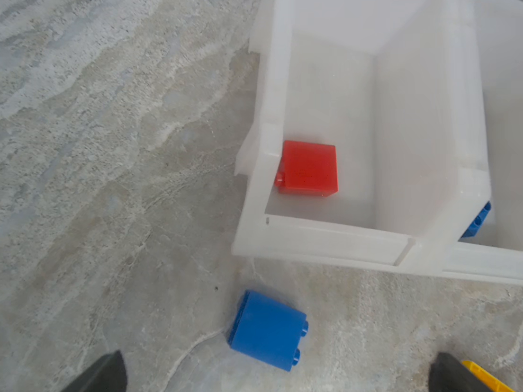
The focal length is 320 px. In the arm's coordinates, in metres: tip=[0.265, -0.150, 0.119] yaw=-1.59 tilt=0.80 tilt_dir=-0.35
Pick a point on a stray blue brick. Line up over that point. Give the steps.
Stray blue brick: at (267, 329)
Spot straight below the gripper: (223, 322)
Gap right in the image ≈ 0.023 m
Gap up in the image ≈ -0.003 m
Image right, in the arm's axes = (cos(yaw), sin(yaw)) = (cos(-1.59), sin(-1.59)) = (-0.019, -1.000)
Image up, in the arm's axes = (-sin(yaw), cos(yaw)) = (1.000, -0.019)
Move = gap right × image right + gap up × image up = 0.023 × (-0.019, -1.000) + (-0.003) × (1.000, -0.019) = (-0.003, -0.023) m
Goal = tip + move = (0.265, -0.150) + (-0.003, -0.023) = (0.262, -0.173) m
Distance to move = √((-0.003)² + (-0.023)²) = 0.023 m
Already lined up (within 0.02 m)? 0.023 ≥ 0.02, so no
